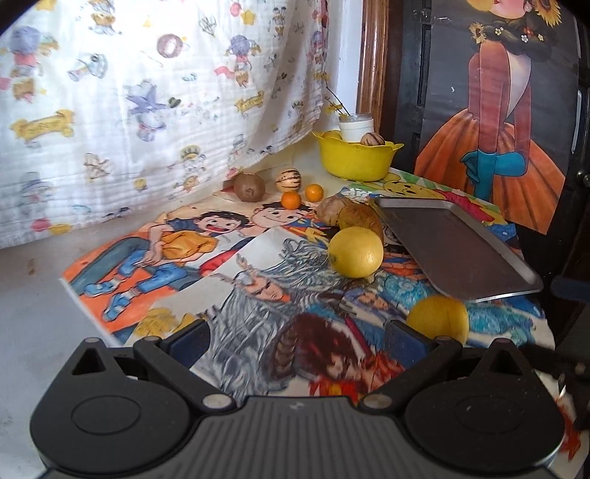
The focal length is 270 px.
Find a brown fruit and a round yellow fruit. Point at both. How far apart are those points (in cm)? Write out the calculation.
Brown fruit: at (249, 188), depth: about 43.4 cm
Round yellow fruit: at (355, 250), depth: about 26.7 cm
Offset in the image plane: about 17.2 cm
Depth offset = 43.4 - 26.7 = 16.7 cm
Straight-line distance = sqrt(offset in the image plane^2 + depth offset^2) = sqrt(17.2^2 + 16.7^2) = 24.0 cm
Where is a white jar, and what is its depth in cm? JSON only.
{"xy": [353, 125], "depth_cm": 54.6}
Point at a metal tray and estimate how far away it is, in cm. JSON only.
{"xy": [461, 258], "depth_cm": 34.1}
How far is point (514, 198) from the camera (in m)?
0.732
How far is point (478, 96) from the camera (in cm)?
64.5
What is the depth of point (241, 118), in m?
0.376
